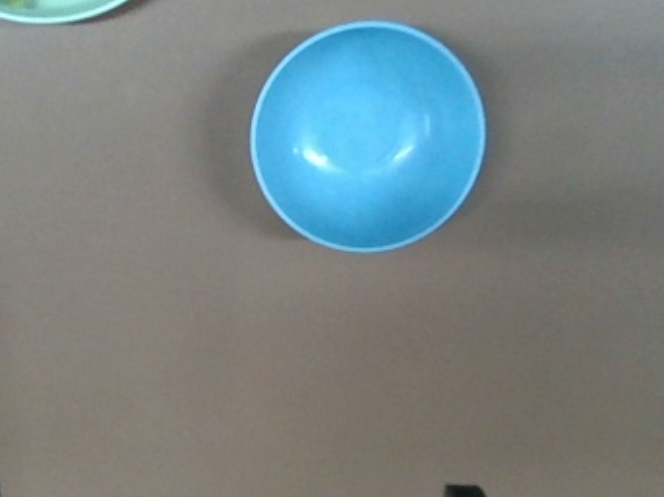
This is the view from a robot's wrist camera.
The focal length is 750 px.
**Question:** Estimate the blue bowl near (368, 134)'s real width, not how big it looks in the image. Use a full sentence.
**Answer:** From the image, the width of the blue bowl near (368, 134) is estimated at 137 millimetres.

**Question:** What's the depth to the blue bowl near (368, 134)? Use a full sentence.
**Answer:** Along the camera's viewing axis, the blue bowl near (368, 134) is 475 millimetres out.

